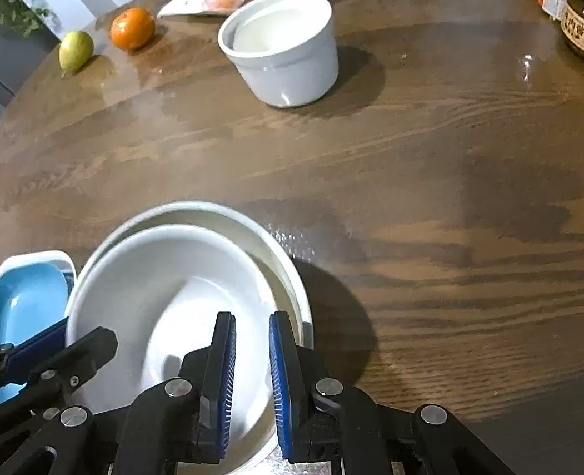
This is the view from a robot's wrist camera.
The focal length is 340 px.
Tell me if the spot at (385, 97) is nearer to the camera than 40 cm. yes
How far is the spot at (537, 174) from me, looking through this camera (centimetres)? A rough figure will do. Roughly 18 cm.
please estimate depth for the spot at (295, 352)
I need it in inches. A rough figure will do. It's about 4 in away.
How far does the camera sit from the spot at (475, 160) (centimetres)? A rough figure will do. Depth: 19 cm.
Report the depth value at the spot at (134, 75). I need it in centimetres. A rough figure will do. Estimated at 34 cm.
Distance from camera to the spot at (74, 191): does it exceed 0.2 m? yes
